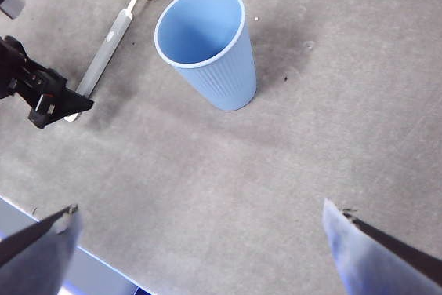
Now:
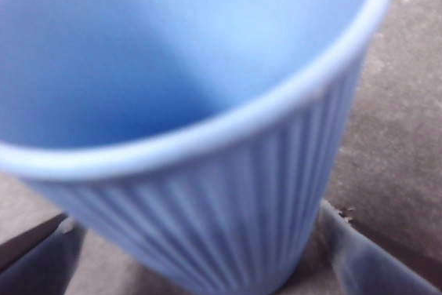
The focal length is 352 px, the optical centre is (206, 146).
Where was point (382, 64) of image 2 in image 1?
[277, 1]
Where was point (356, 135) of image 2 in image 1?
[269, 37]
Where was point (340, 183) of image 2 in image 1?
[266, 58]
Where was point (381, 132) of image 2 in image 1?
[278, 33]
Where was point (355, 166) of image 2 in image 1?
[270, 50]
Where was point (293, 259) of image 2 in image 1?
[250, 84]
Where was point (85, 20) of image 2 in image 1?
[172, 31]
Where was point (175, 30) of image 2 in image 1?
[195, 23]
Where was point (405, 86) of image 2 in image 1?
[286, 10]
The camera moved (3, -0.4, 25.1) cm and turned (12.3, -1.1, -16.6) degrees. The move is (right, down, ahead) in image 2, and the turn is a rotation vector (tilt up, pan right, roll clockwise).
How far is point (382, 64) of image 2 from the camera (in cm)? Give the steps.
Same point in image 1: (277, 1)
Lens distortion: small
Corrected for the turn = (277, 1) rotated by (-12.3, 1.1, 16.6) degrees = (306, 107)
Parallax in x = 306 - 382 = -76 px
Pixels from centre = 306 - 206 = 100 px
Depth = (focal length * move right - pixels from centre * move ahead) / parallax = (352 * 3 - 100 * 25.1) / (-76) = (1056 - 2510) / (-76) = -1454 / (-76) = 19.1 cm
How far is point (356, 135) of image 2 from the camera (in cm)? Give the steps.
Same point in image 1: (269, 37)
Lens distortion: small
Corrected for the turn = (269, 37) rotated by (-12.3, 1.1, 16.6) degrees = (291, 137)
Parallax in x = 291 - 356 = -65 px
Pixels from centre = 291 - 206 = 85 px
Depth = (focal length * move right - pixels from centre * move ahead) / parallax = (352 * 3 - 85 * 25.1) / (-65) = (1056 - 2133.5) / (-65) = -1077.5 / (-65) = 16.6 cm
